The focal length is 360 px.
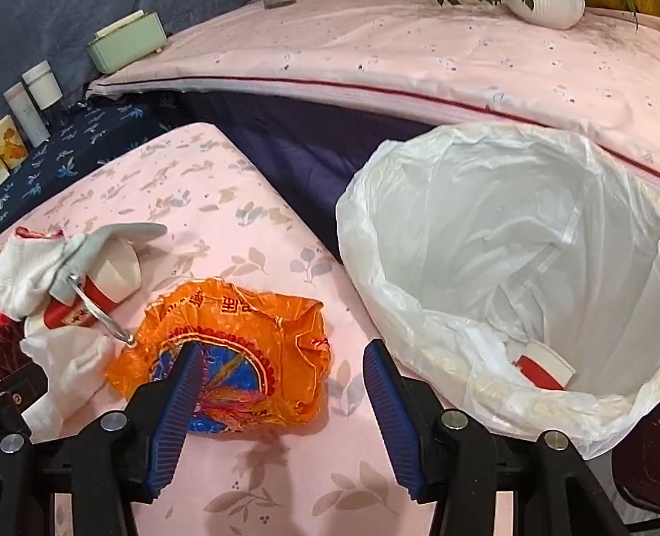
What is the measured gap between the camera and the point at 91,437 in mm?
61

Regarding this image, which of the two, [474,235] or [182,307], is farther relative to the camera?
[474,235]

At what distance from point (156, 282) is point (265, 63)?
12.80 inches

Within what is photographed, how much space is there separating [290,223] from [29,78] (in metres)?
0.928

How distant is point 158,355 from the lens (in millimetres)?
172

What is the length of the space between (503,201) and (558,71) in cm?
19.4

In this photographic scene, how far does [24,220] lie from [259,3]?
1.008 metres

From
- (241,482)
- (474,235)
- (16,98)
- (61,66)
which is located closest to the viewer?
(241,482)

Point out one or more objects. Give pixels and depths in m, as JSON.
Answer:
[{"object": "white-lined trash bin", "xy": [515, 277], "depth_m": 0.365}, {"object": "pink-covered bench", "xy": [428, 48], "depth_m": 0.390}, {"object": "orange wrapper", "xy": [227, 353], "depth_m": 0.188}, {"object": "green box", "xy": [124, 41], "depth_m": 0.651}]

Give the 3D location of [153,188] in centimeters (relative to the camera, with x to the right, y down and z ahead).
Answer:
(-17.7, -8.1, 33.2)

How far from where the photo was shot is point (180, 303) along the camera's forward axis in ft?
0.622

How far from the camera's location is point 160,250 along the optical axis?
0.264 meters

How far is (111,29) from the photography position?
0.614 meters

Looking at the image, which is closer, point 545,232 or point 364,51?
point 545,232

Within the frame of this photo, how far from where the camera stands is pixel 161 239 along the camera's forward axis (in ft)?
0.900

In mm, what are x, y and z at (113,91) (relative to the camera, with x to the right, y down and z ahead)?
(-490, -415, 663)

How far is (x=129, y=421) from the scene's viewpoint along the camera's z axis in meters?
0.069

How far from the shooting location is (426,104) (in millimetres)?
312
